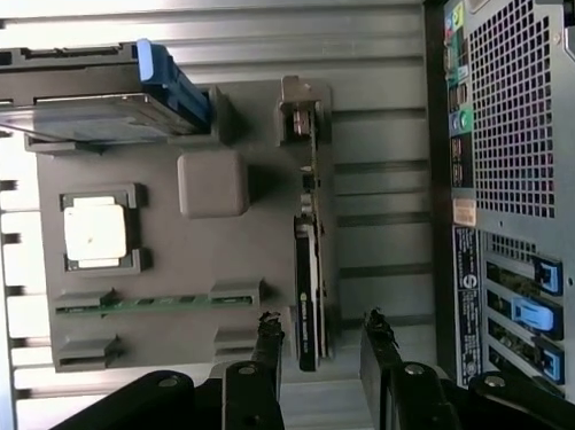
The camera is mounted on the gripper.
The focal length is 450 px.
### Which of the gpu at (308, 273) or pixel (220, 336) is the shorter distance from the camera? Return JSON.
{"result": "gpu at (308, 273)"}

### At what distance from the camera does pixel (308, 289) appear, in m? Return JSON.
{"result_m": 0.264}

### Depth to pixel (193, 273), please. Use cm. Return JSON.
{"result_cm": 33.7}

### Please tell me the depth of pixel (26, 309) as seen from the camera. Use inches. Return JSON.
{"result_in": 13.7}

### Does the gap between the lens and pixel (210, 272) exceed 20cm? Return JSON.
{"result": true}

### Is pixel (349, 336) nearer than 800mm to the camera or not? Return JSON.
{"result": true}

